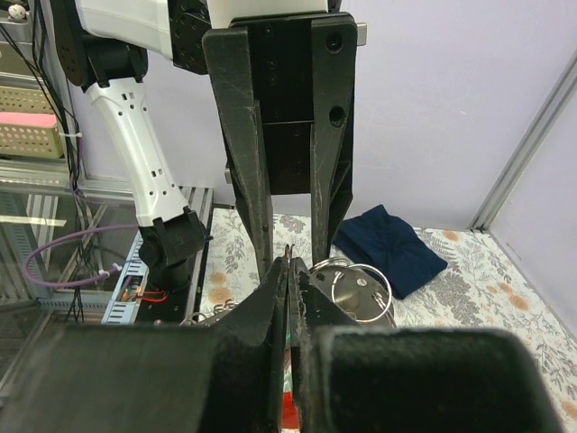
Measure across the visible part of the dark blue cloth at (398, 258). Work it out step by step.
Real span ≈ 20.5 cm
Opposite edges: (353, 218), (425, 282)
Span in pixels = √((425 − 353)² + (282 − 218)²) = 96 px
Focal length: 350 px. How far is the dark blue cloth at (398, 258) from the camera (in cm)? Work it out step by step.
Distance = focal length × real span ÷ span in pixels = 350 × 20.5 ÷ 96 = 74.7 cm
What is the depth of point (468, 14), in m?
0.66
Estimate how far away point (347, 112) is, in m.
0.17
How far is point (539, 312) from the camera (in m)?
0.71
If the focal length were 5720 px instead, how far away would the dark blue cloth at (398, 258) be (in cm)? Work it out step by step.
Distance = focal length × real span ÷ span in pixels = 5720 × 20.5 ÷ 96 = 1221.5 cm
